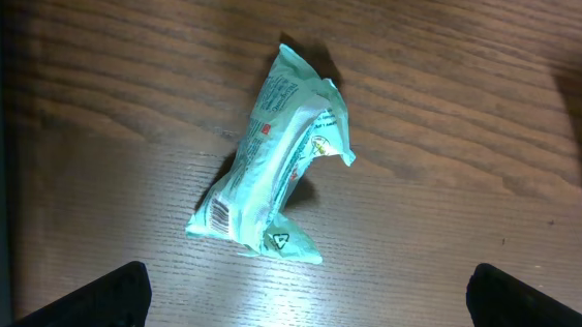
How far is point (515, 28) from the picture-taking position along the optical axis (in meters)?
0.205

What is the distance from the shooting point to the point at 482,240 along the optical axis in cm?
23.7

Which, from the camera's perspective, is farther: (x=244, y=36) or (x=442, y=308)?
(x=442, y=308)

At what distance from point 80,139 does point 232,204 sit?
10.8 cm

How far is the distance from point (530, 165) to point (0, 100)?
13.26 inches

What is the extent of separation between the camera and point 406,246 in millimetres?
235

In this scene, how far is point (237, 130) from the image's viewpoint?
211 mm

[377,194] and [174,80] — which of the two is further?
[377,194]

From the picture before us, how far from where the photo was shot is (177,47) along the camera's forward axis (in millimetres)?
199

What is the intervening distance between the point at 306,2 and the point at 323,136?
85 mm

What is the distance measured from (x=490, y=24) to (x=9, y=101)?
0.294 m

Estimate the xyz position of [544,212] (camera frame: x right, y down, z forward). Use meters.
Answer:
(0.185, 0.036, 0.235)

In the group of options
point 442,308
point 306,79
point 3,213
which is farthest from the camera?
point 442,308

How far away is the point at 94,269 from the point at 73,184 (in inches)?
2.32

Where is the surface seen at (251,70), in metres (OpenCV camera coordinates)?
(-0.023, -0.056, 0.204)

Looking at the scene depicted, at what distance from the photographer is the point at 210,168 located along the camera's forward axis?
0.216 m

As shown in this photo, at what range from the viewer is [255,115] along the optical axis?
0.188m

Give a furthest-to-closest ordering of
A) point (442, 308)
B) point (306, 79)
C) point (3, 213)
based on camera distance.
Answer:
1. point (442, 308)
2. point (3, 213)
3. point (306, 79)

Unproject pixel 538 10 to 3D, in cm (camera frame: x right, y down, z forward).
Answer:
(15.6, -9.7, 20.3)

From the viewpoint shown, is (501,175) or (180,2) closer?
(180,2)

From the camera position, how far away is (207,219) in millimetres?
194

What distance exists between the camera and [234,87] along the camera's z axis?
8.09 inches

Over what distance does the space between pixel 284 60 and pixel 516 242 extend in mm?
212
